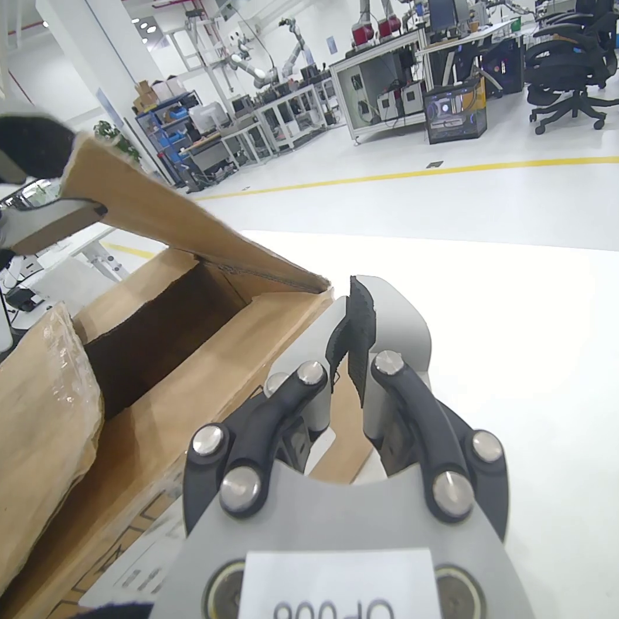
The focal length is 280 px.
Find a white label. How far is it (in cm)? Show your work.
Pixel: (378, 583)
Edge pixels: (242, 583), (435, 583)
Apparent size = 435 − 242 = 193 px
Physical size ≈ 3.4 cm
Depth = focal length × physical size ÷ apparent size = 280 × 3.4 ÷ 193 = 4.9 cm
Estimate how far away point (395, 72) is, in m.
3.043
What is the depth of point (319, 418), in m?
0.088
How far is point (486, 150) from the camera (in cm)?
212.0
